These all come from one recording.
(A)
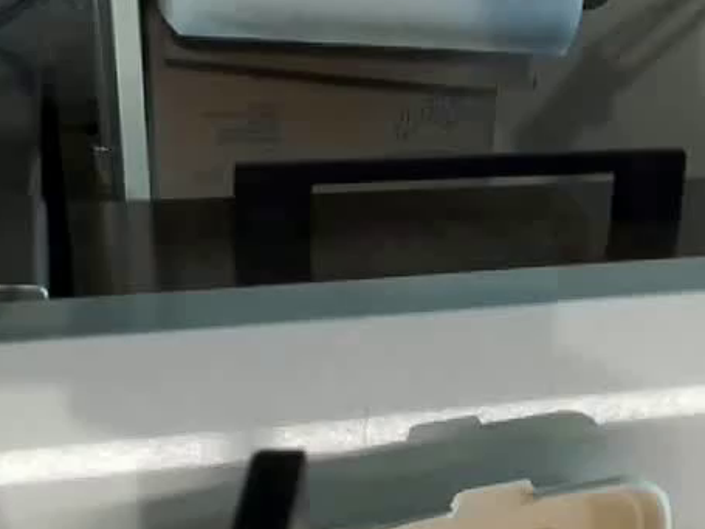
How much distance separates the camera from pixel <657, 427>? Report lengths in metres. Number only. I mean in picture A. 0.449
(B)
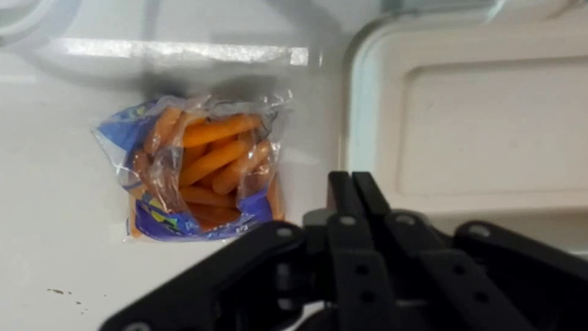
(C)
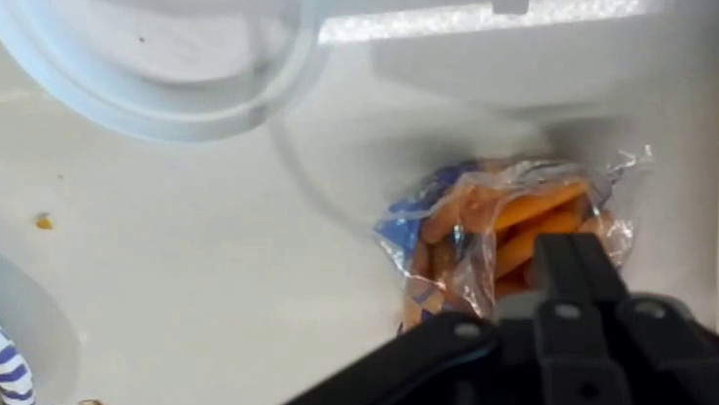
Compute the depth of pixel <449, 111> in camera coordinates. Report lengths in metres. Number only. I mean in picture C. 0.236
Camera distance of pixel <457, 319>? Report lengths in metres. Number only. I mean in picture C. 0.120
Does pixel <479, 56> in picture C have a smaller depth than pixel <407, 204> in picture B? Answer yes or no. yes
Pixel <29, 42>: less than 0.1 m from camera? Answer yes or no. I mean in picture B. no
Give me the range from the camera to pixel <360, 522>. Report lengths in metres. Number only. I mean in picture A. 0.429
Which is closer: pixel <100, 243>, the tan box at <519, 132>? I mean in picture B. tan box at <519, 132>
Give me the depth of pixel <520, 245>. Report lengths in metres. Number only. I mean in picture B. 0.118
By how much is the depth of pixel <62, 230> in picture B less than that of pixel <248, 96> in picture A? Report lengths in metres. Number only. 0.448
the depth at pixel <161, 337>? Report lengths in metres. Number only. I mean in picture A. 0.388
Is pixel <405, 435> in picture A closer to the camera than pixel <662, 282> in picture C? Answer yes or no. no
